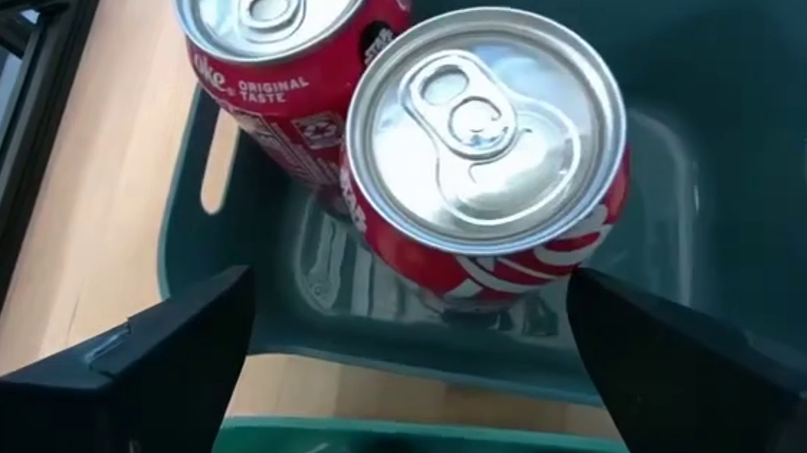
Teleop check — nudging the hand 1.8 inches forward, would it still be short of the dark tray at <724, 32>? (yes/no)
Yes.
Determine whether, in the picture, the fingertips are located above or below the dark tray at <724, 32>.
The fingertips appear below the dark tray at <724, 32> in the picture.
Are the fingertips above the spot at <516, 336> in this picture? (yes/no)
Yes.
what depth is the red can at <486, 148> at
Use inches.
The camera is 3.7 inches from the red can at <486, 148>.
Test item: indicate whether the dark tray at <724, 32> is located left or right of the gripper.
Right.
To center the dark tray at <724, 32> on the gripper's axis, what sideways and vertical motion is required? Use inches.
Aligning the claw with the dark tray at <724, 32> in gripper coordinates takes 4.9 inches right and 2.3 inches up.
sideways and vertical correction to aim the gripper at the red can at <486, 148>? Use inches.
Go 0.7 inches right and 1.4 inches up.
